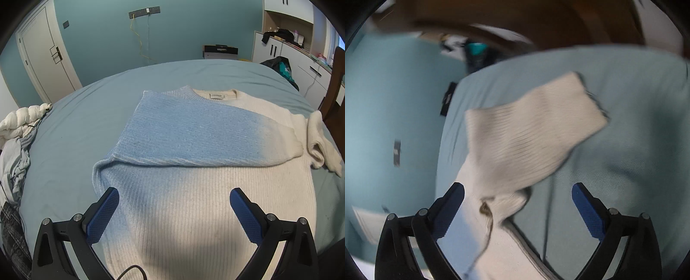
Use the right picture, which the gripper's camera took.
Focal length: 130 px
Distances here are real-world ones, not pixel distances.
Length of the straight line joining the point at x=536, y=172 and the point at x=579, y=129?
Around 97mm.

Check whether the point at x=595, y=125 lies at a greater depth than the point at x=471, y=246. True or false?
False.

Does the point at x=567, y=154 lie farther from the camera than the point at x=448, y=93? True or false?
False.

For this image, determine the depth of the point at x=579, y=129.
Around 183mm.

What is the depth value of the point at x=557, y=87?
Around 215mm.

